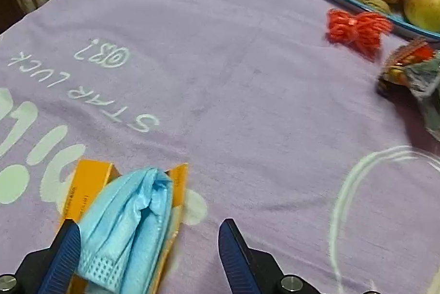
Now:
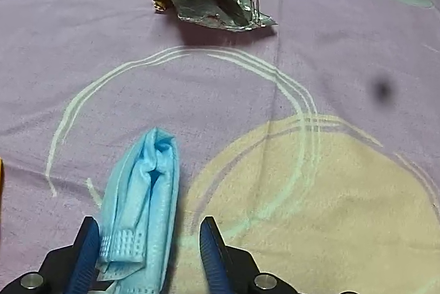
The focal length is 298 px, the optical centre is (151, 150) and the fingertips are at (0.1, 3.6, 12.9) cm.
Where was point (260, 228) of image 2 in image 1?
out of view
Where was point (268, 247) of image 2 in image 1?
out of view
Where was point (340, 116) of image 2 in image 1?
out of view
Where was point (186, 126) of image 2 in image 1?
[425, 235]
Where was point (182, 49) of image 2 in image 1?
[411, 150]
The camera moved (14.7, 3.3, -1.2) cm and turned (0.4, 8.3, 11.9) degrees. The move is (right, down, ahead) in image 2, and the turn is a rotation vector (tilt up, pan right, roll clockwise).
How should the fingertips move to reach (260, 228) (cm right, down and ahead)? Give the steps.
Match in image 1: out of view, so can't triangulate
Depth by eye ≈ 12.2 cm
Right of the camera ≈ 4.8 cm
Down from the camera ≈ 3.5 cm
From the fingertips = (right, down, depth) - fingertips = (4.8, 3.5, 12.2) - (0.1, 3.6, 12.9) = (4.7, -0.1, -0.7) cm
Between the fingers? maybe
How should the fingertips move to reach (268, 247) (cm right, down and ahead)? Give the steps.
Match in image 1: out of view, so can't triangulate
Depth by eye ≈ 11.7 cm
Right of the camera ≈ 5.1 cm
Down from the camera ≈ 4.2 cm
From the fingertips = (right, down, depth) - fingertips = (5.1, 4.2, 11.7) - (0.1, 3.6, 12.9) = (5.0, 0.6, -1.2) cm
Between the fingers? maybe
